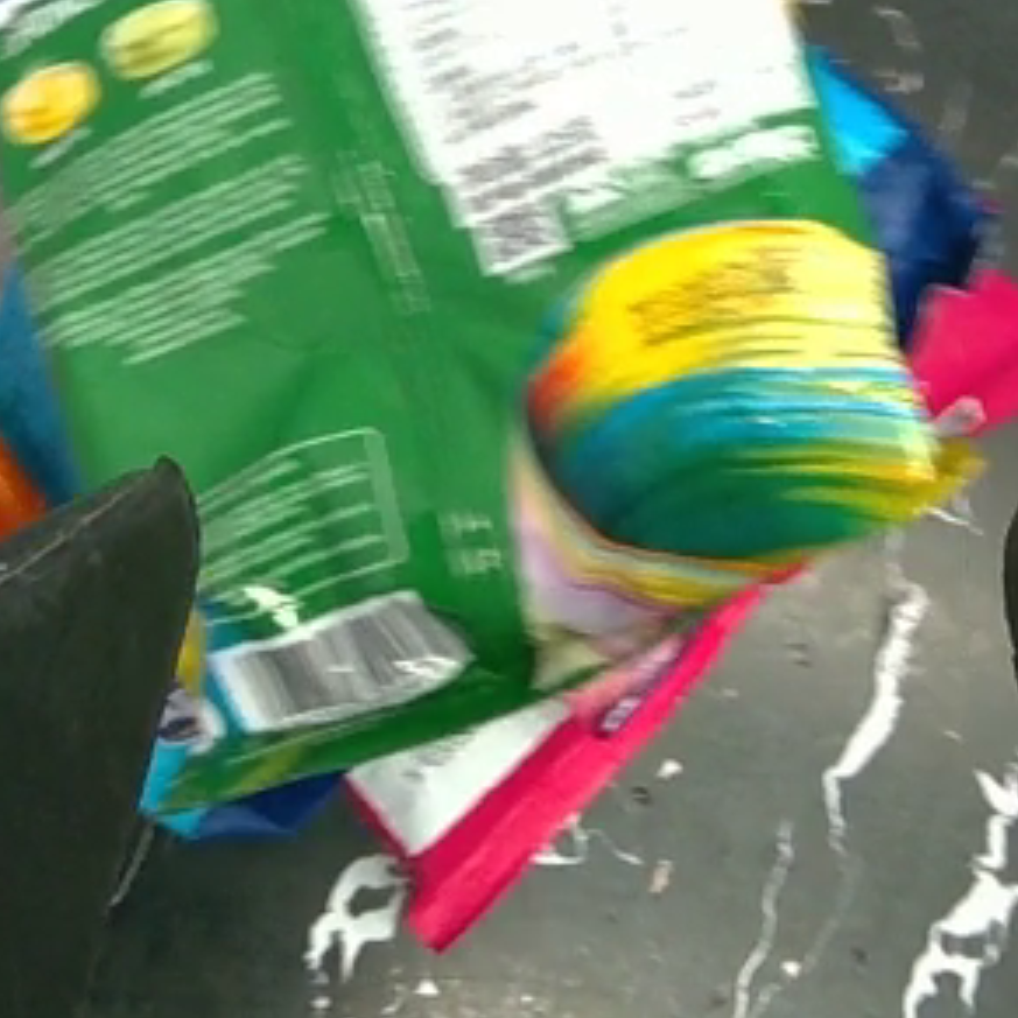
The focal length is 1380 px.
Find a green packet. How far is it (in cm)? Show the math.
Location: (337, 152)
Edges: (32, 297), (800, 36)
Apparent size = √((800 − 32)² + (297 − 36)²) = 811 px
True size ≈ 12.3 cm
Depth = focal length × true size ÷ apparent size = 1380 × 12.3 ÷ 811 = 20.9 cm
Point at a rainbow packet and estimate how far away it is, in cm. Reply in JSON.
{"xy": [732, 404], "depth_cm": 18.6}
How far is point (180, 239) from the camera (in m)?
0.206
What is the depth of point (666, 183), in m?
0.192
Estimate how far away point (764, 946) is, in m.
0.310
